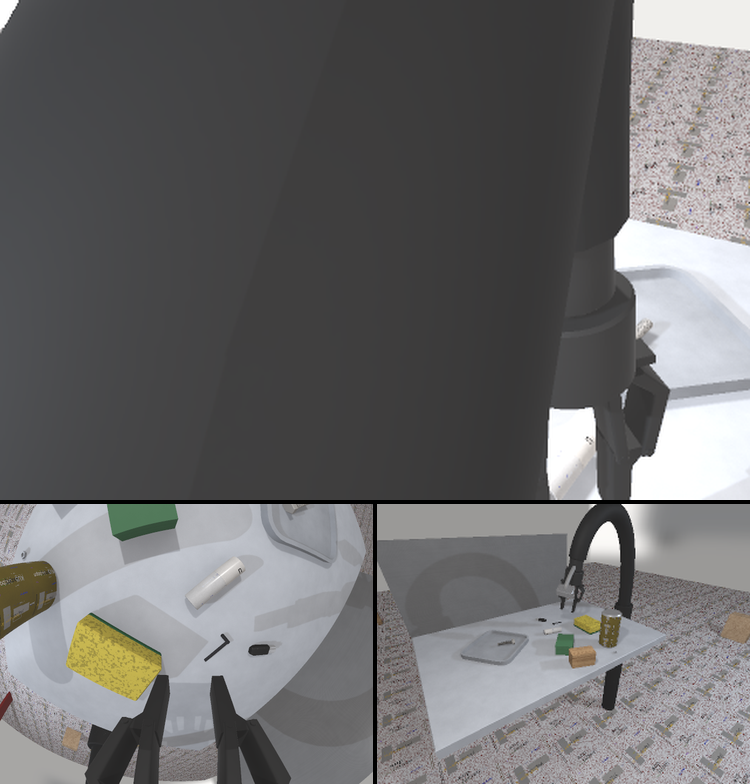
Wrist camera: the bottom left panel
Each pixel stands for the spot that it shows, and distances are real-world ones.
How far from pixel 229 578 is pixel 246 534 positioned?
0.067m

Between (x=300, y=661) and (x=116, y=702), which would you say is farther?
(x=300, y=661)

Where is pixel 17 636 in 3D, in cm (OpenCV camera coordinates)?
(-28.3, -1.3, 13.5)

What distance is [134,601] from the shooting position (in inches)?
6.15

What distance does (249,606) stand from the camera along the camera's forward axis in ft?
0.590

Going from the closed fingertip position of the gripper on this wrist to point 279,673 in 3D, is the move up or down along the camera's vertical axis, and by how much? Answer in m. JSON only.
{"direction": "down", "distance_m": 0.022}

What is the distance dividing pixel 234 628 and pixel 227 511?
15.0 cm

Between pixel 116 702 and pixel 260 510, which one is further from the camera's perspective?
pixel 116 702

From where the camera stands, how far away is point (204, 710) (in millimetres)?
269

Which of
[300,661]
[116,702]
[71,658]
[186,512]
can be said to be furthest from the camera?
[300,661]

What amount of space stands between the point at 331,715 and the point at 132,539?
0.503 metres

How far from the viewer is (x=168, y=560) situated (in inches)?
5.53

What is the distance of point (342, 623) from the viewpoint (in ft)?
0.895

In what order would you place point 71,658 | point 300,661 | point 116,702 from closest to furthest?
point 71,658 < point 116,702 < point 300,661

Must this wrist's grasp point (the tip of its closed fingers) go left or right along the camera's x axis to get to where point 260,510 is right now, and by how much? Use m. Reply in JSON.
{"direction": "right", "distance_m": 0.088}

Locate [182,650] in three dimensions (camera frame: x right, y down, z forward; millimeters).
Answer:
(-4, 9, 196)

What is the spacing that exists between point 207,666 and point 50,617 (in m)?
0.236

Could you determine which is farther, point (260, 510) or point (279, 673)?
point (279, 673)

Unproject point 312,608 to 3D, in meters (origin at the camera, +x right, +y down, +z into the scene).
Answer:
(0.226, -0.063, 0.198)

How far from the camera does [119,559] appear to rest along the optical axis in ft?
0.429

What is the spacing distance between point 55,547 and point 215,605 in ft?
0.698

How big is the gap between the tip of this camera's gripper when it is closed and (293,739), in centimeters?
37.3

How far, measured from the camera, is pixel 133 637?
0.574ft

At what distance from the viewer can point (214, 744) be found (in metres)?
1.959

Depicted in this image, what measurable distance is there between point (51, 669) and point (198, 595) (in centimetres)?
25.4

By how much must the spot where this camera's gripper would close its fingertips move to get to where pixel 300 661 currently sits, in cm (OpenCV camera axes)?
(24.1, 0.1, 12.6)

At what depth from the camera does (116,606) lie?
155mm
